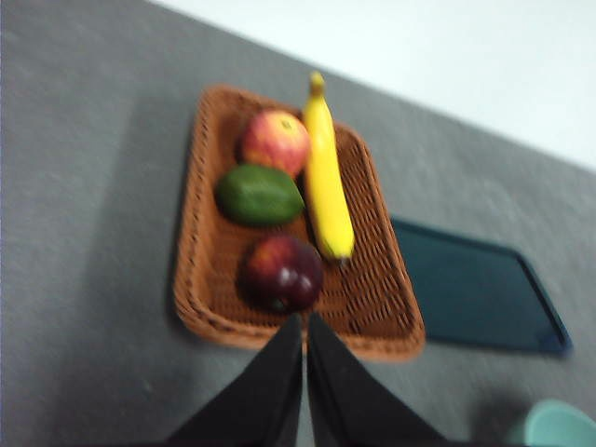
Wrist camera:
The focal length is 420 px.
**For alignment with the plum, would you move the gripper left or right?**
left

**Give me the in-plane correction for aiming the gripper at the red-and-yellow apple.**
left: 2.9 cm / up: 0.4 cm

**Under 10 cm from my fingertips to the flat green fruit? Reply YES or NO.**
NO

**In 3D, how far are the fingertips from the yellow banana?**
31.8 cm

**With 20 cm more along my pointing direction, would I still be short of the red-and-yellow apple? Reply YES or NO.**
YES

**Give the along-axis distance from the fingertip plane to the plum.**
17.8 cm

